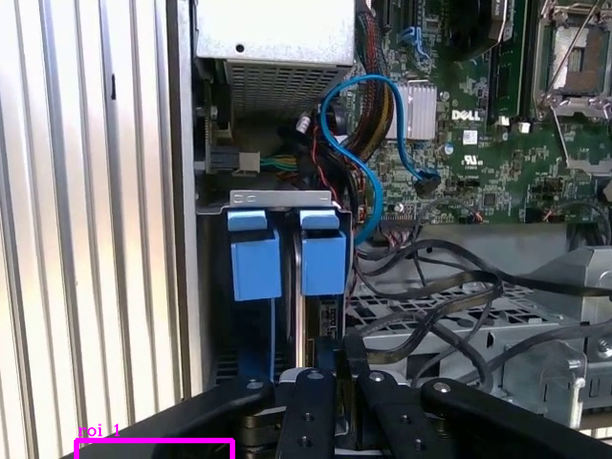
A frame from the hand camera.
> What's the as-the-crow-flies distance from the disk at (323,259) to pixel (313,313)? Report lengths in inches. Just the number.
1.1
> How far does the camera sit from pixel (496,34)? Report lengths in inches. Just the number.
9.5
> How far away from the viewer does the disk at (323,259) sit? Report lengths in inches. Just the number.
6.7
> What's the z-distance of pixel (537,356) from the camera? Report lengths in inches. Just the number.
9.0
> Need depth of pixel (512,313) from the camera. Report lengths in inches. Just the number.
11.1
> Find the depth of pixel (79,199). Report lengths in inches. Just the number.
11.6
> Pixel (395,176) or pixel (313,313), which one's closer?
pixel (313,313)
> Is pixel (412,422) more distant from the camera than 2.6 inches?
yep
